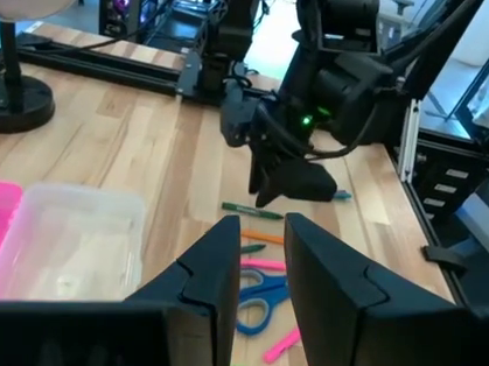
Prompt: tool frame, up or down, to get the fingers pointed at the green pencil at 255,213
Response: down

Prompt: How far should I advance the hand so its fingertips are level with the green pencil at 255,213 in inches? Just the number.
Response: 14.6

